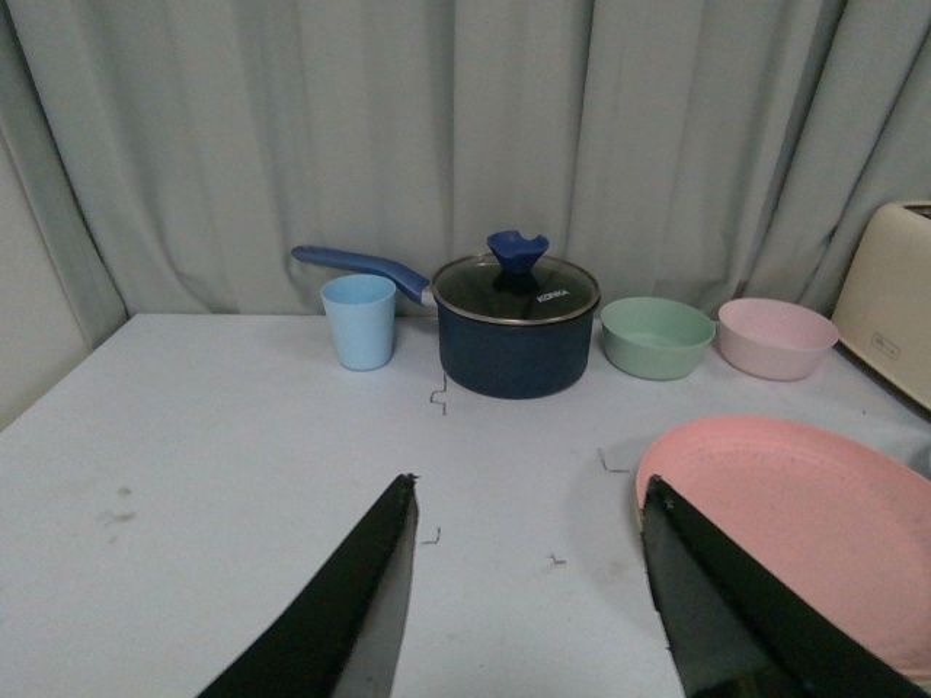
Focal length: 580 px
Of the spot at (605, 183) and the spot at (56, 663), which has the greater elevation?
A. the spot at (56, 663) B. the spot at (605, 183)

B.

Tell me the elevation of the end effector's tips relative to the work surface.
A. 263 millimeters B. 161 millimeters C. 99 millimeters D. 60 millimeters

A.

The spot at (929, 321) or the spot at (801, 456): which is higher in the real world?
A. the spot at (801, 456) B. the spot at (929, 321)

B.

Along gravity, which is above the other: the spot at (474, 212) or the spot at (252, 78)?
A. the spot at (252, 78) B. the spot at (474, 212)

A.

